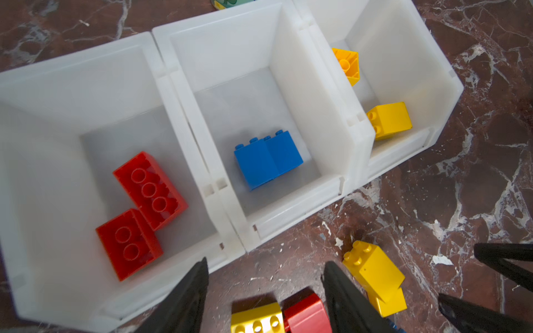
If the picture were gradually cropped from its right side, which of the red lego @ <141, 177> or the yellow lego @ <367, 261> would survive longer?
A. the red lego B. the yellow lego
-> A
Coming at the red lego @ <141, 177> from the side opposite the gripper: is that from the right or left in the image?
A. right B. left
-> B
If a horizontal line swept up the image from its bottom edge, which would it touch first, the yellow lego @ <367, 261> or the red lego @ <141, 177>?
A. the yellow lego B. the red lego
-> A
